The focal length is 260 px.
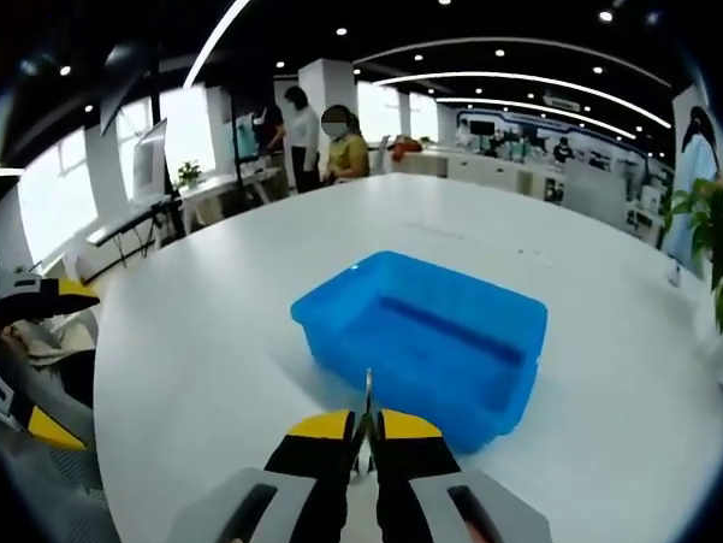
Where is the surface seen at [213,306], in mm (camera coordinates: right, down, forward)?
(-185, 41, 278)

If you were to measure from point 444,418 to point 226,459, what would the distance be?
0.481ft

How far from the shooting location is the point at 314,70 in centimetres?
305.9

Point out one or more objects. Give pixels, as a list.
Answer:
- tweezers (368, 395)

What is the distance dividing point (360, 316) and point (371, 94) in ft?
19.477

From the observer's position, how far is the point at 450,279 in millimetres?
214

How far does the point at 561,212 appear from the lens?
586mm

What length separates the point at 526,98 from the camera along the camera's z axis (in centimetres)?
352.0

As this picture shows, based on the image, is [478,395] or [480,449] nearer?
[480,449]

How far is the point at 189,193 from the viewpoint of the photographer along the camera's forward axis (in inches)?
69.92

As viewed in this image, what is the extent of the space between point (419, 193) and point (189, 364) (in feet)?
2.259

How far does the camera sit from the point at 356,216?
1.755 ft

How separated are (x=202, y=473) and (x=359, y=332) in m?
0.180

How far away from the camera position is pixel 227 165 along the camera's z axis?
12.239 ft

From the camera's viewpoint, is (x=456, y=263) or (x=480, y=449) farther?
(x=456, y=263)

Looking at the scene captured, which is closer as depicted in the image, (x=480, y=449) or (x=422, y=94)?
(x=480, y=449)

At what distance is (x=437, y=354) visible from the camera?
197mm

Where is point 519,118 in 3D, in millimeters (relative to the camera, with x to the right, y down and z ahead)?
(3302, -3309, 3896)
